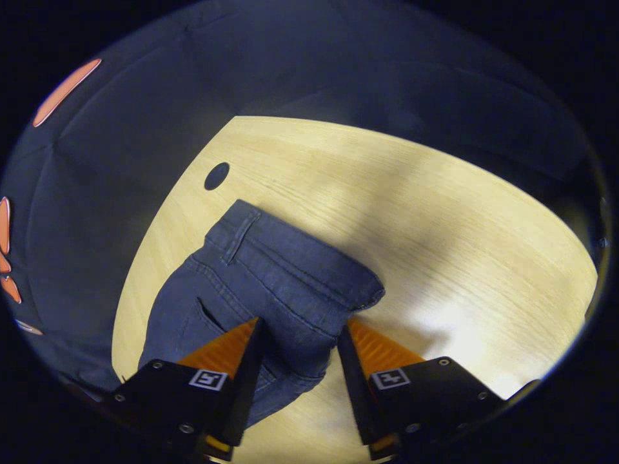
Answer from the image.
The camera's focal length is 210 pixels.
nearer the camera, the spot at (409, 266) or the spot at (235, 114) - the spot at (409, 266)
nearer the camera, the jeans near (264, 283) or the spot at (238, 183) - the jeans near (264, 283)
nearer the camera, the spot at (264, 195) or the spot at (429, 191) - the spot at (429, 191)
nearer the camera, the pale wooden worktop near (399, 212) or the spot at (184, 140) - the pale wooden worktop near (399, 212)
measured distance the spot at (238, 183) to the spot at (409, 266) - 22.6 cm
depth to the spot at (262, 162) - 25.3 cm
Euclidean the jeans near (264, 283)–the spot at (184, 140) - 35.6 cm
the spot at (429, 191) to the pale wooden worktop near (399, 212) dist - 3.8 cm
